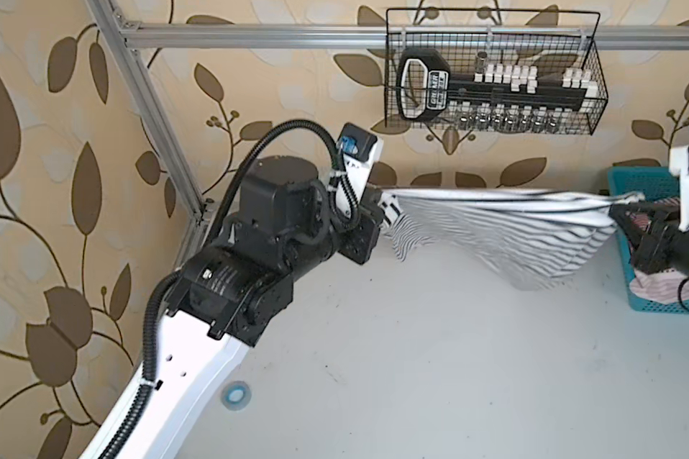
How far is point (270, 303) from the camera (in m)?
0.45
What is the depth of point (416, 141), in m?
1.14
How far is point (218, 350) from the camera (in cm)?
42.3
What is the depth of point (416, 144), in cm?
114.1
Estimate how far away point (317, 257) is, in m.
0.53
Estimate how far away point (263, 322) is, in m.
0.46
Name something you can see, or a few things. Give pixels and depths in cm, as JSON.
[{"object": "aluminium frame back bar", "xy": [121, 37], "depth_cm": 92.8}]
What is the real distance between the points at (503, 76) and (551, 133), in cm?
13.6
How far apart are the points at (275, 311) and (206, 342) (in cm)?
6.6
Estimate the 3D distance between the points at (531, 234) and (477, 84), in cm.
27.5
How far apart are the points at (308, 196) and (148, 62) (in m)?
0.73
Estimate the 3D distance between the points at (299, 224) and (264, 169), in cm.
5.7
